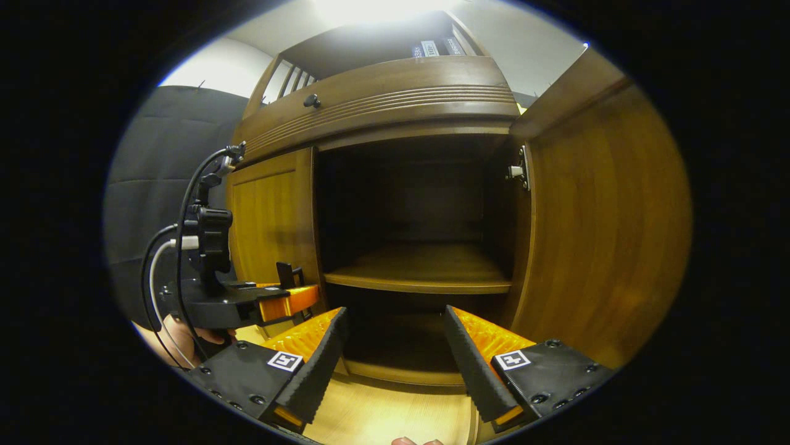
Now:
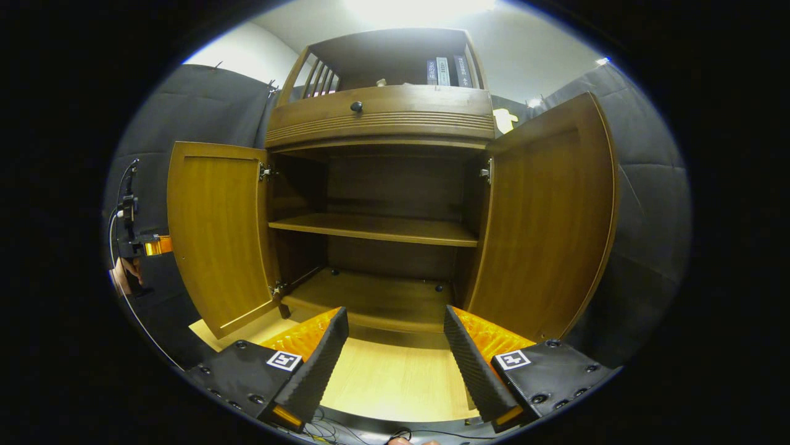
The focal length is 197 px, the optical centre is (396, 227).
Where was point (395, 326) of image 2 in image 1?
hidden
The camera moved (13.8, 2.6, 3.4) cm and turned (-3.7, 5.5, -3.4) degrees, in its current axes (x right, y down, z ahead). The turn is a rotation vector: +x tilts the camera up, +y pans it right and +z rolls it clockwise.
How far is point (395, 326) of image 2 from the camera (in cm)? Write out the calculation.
Same point in image 1: hidden, so can't triangulate
Depth by eye ≈ 43.6 cm
